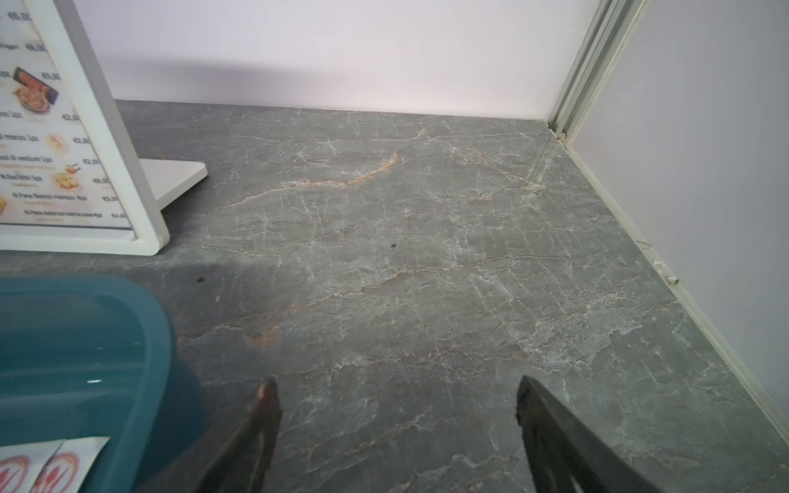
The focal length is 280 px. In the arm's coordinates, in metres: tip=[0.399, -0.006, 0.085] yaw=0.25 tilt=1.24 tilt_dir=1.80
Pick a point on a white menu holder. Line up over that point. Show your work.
White menu holder: at (94, 209)
Going straight down, the gripper lands at: (392, 442)
Offset right in the image ≈ -0.207 m
Offset up in the image ≈ 0.115 m
Image right, in the arm's axes = (cos(yaw), sin(yaw)) = (cos(0.25), sin(0.25)) = (0.969, 0.247)
Image up, in the arm's axes = (-sin(yaw), cos(yaw)) = (-0.247, 0.969)
Move = offset right * image right + offset up * image up = -0.207 * (0.969, 0.247) + 0.115 * (-0.247, 0.969) = (-0.229, 0.060) m
New position = tip + move = (0.399, -0.006) + (-0.229, 0.060) = (0.170, 0.054) m
Length of the move = sqrt((-0.229)^2 + 0.060^2) = 0.237 m
Lined up before the move (within 0.02 m)? 0.237 >= 0.02, so no
